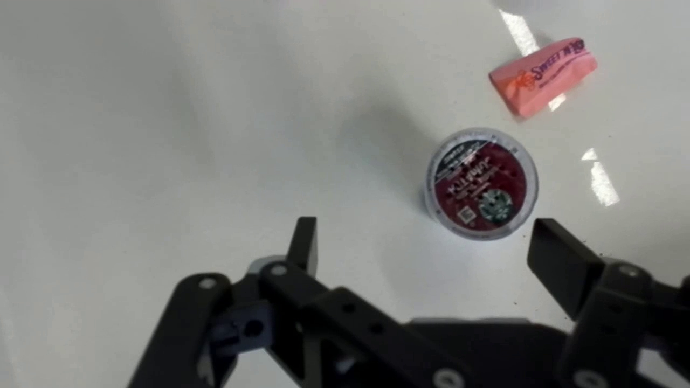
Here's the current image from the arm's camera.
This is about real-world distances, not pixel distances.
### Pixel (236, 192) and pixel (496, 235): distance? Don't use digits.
fourteen centimetres

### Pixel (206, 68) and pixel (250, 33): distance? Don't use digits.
three centimetres

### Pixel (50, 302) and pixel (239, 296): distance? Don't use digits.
eighteen centimetres

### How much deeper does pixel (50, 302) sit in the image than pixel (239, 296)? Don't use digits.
eleven centimetres

